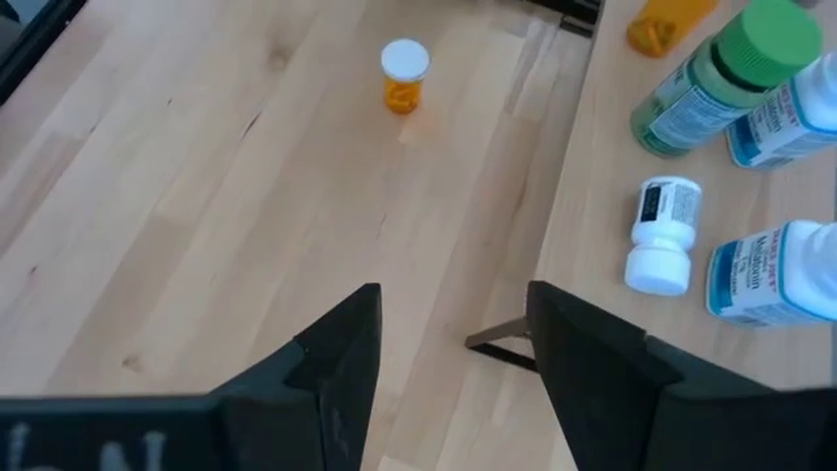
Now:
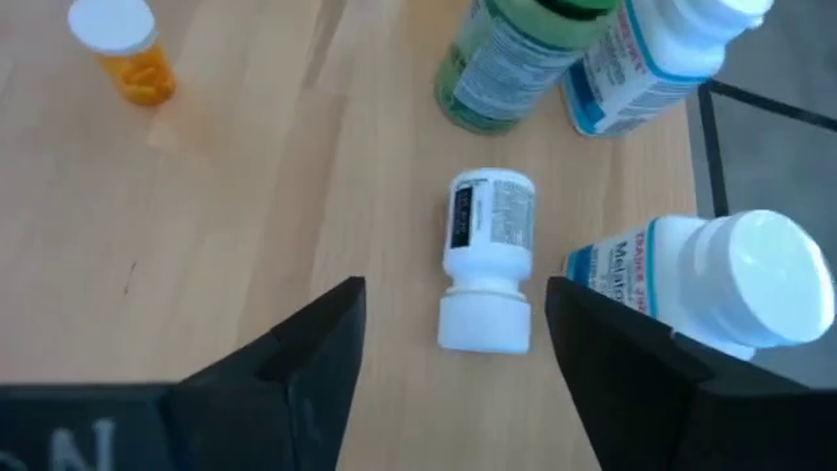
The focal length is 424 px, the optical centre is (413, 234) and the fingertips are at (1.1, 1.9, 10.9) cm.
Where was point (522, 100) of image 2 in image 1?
[699, 136]
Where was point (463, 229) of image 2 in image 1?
[652, 211]
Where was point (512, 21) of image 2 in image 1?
[705, 89]
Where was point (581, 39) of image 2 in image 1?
[752, 102]
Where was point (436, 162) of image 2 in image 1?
[627, 171]
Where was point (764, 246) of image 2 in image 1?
out of view
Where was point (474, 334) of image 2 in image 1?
[651, 275]
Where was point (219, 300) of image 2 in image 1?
[435, 248]
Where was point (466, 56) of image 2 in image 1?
[665, 105]
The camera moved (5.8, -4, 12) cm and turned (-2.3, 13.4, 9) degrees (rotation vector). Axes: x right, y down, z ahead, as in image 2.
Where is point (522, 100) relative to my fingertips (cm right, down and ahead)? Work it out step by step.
Same point in image 1: (699, 136)
Lens distortion: small, but the shift is too small to rely on once the turn is undone
Depth ≈ 17.9 cm
Right of the camera = (x − centre x) × depth ÷ focal length = (522 − 413) × 17.9 ÷ 424 = 4.6 cm
Down from the camera = (y − centre y) × depth ÷ focal length = (100 − 234) × 17.9 ÷ 424 = -5.7 cm
From the fingertips = (right, down, depth) − fingertips = (4.6, -5.7, 17.9) − (1.1, 1.9, 10.9) = (3.5, -7.6, 7.0) cm
Would closing now pinch that exact spot? no
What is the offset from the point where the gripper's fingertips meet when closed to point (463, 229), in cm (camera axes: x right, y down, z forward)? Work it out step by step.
Same point in image 1: (652, 211)
Lens distortion: small
Corrected for the turn = (652, 211) rotated by (2.3, -13.4, -9) degrees = (529, 170)
Shift in x = 529 − 463 = 66 px
Pixels from centre = 529 − 413 = 116 px
Depth = (focal length × move right − pixels from centre × move ahead) ÷ shift = (424 × 5.8 − 116 × 12) ÷ 66 = (2459.2 − 1392) ÷ 66 = 1067.2 ÷ 66 = 16.2 cm
Right of the camera = (x − centre x) × depth ÷ focal length = (463 − 413) × 16.2 ÷ 424 = 1.9 cm
Down from the camera = (y − centre y) × depth ÷ focal length = (229 − 234) × 16.2 ÷ 424 = -0.2 cm
From the fingertips = (right, down, depth) − fingertips = (1.9, -0.2, 16.2) − (1.1, 1.9, 10.9) = (0.8, -2.1, 5.3) cm
Would closing now pinch that exact spot? no
